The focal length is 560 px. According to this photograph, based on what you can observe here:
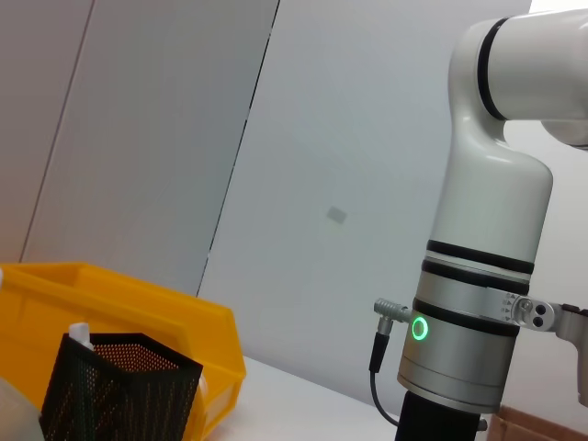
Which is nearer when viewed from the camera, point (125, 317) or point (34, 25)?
point (125, 317)

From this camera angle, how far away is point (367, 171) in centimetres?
90.2

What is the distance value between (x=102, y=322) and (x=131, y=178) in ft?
0.93

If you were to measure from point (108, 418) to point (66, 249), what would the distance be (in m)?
0.34

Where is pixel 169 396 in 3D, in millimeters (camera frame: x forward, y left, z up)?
(378, 79, -117)

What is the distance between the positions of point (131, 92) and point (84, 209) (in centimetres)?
15.1

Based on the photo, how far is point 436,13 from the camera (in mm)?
890

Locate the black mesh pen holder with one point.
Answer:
(119,390)

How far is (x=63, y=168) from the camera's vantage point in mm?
605

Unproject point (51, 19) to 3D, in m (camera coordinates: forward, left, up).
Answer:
(0.541, 0.226, 0.195)

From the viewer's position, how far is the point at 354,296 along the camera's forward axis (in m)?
0.89

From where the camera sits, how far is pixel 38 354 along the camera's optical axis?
1.600ft

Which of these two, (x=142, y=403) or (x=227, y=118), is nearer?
(x=142, y=403)

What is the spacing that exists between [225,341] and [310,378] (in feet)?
1.16

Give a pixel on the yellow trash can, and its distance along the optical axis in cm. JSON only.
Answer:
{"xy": [139, 312], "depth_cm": 46.6}

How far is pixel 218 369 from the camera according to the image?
0.58m

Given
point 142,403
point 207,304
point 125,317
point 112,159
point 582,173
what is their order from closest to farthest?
point 142,403 < point 125,317 < point 207,304 < point 112,159 < point 582,173

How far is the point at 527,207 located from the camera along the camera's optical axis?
0.33 metres

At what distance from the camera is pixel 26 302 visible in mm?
489
